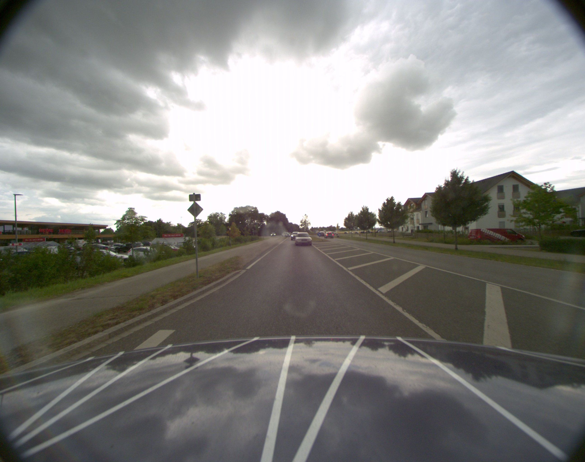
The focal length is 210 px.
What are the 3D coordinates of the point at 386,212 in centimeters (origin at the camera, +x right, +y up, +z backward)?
(1310, 293, -2889)

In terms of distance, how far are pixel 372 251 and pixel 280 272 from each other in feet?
32.5

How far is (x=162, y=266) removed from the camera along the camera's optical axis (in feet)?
38.7

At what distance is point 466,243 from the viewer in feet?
78.2

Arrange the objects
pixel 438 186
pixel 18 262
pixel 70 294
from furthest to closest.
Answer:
pixel 438 186
pixel 18 262
pixel 70 294

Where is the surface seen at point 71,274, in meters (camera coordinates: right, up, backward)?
(-10.66, -1.97, -9.84)

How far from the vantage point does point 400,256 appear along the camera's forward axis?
12.5 metres

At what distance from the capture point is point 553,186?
16982 millimetres

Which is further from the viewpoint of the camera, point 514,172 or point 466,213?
point 514,172

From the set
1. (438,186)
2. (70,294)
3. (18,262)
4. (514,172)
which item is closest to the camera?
(70,294)

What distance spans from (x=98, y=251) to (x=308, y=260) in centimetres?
1307

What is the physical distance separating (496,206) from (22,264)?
162 feet

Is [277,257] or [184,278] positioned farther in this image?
[277,257]

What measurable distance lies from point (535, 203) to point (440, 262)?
15840 mm

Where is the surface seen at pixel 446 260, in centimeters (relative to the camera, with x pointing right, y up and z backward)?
(810, -143, -1089)

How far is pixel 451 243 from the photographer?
25.3 metres

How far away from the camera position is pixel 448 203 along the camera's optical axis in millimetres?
18130

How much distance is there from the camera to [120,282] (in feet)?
27.1

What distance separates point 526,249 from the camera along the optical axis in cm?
1974

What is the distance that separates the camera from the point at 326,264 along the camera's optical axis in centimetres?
998

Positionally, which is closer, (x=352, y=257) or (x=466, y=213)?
(x=352, y=257)

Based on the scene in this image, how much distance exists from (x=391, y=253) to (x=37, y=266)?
709 inches

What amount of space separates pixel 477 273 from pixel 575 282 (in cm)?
224
